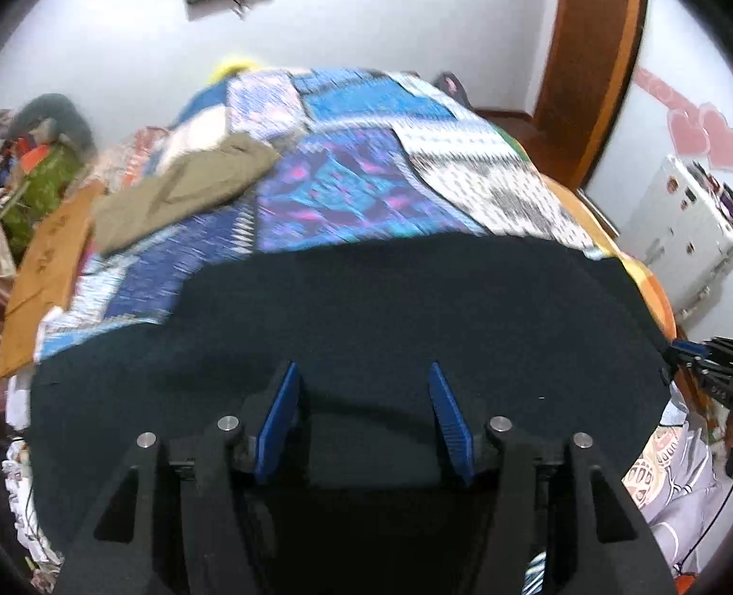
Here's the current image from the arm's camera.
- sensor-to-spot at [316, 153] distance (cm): 35
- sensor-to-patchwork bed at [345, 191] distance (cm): 32
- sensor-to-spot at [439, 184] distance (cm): 34
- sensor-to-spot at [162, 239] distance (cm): 32
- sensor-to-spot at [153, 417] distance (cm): 13
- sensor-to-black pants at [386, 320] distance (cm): 16
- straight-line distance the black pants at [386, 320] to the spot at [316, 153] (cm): 28
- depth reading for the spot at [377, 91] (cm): 51
